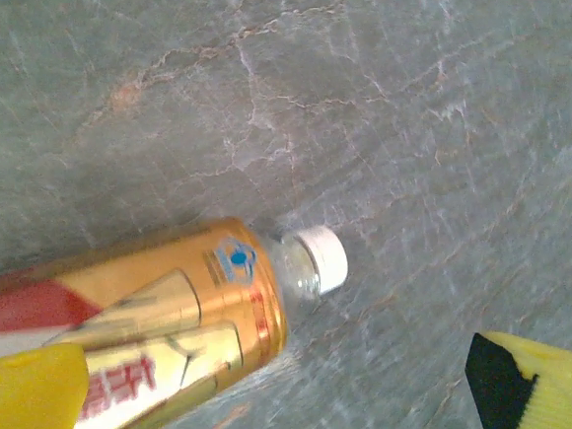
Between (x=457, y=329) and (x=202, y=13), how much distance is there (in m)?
0.257

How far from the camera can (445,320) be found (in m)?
0.271

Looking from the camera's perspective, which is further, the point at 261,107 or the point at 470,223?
the point at 470,223

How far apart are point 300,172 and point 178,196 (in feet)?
0.222

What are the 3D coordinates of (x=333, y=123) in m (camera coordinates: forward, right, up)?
(0.220, 0.027, 0.051)

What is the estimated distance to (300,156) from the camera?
8.34 inches

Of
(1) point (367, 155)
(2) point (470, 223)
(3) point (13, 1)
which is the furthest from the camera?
(2) point (470, 223)

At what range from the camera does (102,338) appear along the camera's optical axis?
10.8cm

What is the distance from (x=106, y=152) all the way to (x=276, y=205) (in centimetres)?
8.8

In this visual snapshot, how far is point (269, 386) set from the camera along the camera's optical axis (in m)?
0.213

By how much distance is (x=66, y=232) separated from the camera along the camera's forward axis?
0.534 ft

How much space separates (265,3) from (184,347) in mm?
170

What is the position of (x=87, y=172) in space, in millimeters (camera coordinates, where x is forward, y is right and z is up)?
(165, -87, 18)

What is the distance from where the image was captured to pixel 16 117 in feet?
0.497

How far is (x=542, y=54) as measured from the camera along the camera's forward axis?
0.301 metres

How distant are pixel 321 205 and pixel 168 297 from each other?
0.119 metres

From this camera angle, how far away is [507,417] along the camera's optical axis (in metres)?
0.080

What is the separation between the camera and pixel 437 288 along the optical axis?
0.873ft

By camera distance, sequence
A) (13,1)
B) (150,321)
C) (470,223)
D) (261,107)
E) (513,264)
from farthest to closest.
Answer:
(513,264) → (470,223) → (261,107) → (13,1) → (150,321)

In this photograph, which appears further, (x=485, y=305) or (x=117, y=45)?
(x=485, y=305)

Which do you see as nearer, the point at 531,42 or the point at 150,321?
the point at 150,321

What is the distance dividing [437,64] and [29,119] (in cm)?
23.4

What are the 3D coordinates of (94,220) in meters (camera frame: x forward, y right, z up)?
(0.167, -0.085, -0.003)
